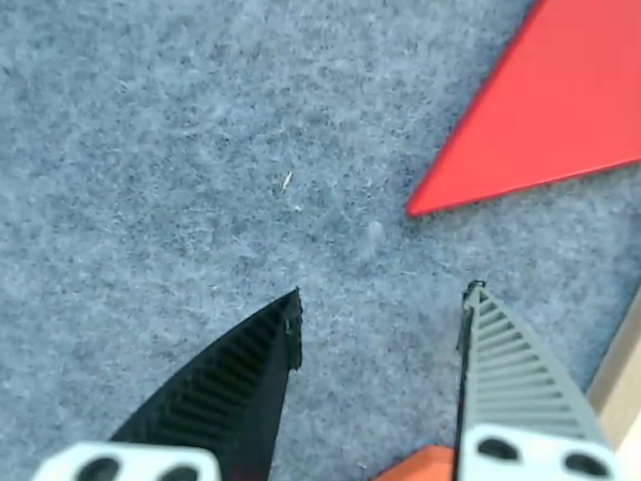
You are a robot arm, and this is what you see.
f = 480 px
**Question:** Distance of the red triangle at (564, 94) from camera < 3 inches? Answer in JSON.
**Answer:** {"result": false}

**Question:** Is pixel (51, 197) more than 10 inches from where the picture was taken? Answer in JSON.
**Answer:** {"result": false}

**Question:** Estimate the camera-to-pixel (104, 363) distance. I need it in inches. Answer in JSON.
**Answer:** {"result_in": 5.7}

